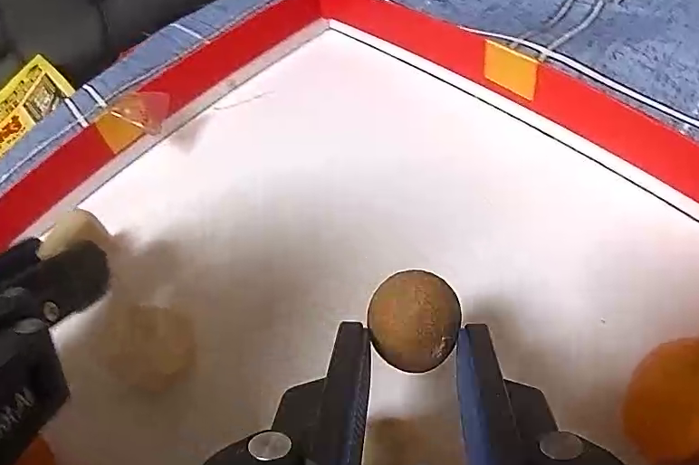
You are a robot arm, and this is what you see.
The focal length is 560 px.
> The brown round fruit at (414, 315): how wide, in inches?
About 0.8 inches, judging by the image.
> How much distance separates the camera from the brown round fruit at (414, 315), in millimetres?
The camera is 112 millimetres from the brown round fruit at (414, 315).
